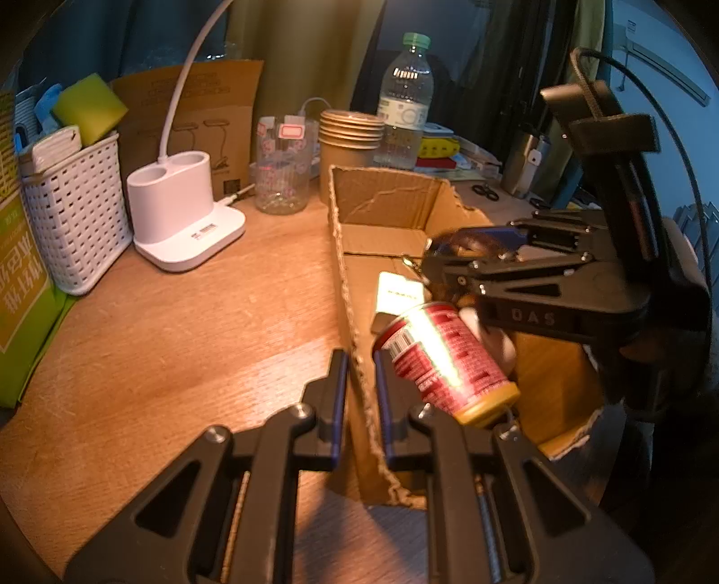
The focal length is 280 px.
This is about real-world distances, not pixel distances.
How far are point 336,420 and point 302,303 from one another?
132 mm

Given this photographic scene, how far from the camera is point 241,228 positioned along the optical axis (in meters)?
0.25

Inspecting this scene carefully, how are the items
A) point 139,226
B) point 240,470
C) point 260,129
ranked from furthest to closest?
point 260,129
point 139,226
point 240,470

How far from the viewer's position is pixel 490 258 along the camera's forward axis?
146mm

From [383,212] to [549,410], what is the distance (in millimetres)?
240

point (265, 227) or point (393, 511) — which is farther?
point (265, 227)

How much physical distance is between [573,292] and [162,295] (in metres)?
0.26

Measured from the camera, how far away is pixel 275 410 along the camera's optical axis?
14.0 cm

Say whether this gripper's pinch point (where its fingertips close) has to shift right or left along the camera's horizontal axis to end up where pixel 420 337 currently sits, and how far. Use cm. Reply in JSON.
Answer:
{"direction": "right", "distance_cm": 2.9}

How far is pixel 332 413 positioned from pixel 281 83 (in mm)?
440

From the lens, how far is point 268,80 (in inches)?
12.19

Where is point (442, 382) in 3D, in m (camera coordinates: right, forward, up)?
(0.035, 0.106, -0.038)

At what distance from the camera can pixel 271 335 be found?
6.93 inches

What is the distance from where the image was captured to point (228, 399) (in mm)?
137

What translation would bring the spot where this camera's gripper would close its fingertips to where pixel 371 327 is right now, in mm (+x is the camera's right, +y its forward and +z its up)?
(10, 56, 10)

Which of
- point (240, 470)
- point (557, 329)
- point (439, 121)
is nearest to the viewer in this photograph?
point (240, 470)

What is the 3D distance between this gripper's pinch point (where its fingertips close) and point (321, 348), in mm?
52

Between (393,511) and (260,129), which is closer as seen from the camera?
(393,511)

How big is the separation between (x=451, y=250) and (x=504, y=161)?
1.17 meters

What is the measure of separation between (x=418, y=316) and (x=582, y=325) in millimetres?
77

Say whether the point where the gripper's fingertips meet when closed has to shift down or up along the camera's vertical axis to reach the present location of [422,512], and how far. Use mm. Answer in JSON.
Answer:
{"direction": "down", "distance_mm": 83}

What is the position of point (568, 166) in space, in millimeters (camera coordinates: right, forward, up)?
(886, 821, 523)

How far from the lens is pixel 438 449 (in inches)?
2.48

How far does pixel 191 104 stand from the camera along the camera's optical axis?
194 mm

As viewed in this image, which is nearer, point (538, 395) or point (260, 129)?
point (538, 395)

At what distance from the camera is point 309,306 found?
201 mm

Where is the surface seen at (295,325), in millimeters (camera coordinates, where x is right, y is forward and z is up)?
(-43, 186, -24)
